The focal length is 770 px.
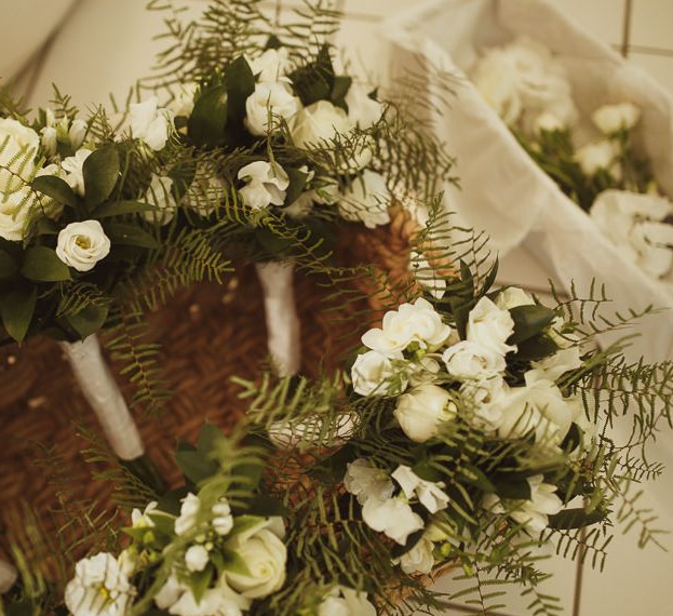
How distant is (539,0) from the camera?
1.04 metres

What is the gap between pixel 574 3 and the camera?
124 cm

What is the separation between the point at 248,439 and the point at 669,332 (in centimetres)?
47

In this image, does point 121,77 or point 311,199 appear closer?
point 311,199

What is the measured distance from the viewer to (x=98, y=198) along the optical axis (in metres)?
0.61

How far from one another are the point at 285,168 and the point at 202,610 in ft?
1.23

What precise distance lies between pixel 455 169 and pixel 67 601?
0.73 meters

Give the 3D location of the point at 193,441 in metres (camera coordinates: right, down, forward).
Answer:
(-0.16, 0.15, 0.86)

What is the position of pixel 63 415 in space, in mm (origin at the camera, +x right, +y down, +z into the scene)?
(-311, 122, 864)

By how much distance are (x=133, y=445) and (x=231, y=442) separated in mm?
403

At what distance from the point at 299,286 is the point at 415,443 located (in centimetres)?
41

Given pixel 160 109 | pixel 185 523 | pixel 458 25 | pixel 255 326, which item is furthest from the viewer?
pixel 458 25

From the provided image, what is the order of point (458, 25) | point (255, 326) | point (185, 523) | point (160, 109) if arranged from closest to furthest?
point (185, 523) < point (160, 109) < point (255, 326) < point (458, 25)

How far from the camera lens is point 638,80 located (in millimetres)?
978

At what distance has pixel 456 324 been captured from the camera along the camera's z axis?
574mm

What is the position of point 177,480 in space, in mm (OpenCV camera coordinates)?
(-175, 190, 840)

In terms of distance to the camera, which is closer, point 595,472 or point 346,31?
point 595,472

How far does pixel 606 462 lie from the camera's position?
57 centimetres

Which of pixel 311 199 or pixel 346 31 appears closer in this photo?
pixel 311 199

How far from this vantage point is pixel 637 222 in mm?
941

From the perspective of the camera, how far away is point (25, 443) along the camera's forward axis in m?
0.84

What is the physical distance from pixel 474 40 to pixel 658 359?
549mm

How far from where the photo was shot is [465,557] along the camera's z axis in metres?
0.54
